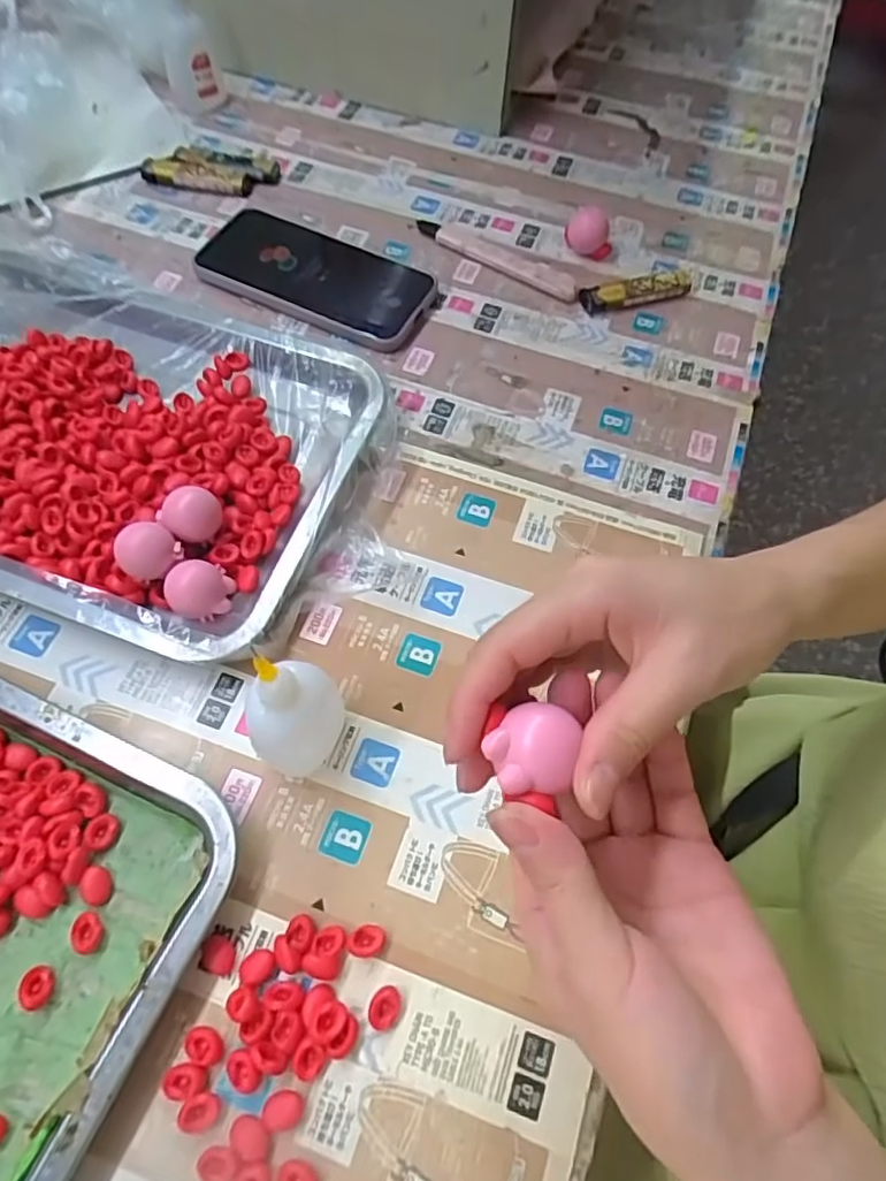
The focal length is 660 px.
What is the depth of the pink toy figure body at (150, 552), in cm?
33.7
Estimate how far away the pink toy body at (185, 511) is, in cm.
35.0
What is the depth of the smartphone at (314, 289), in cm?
46.2
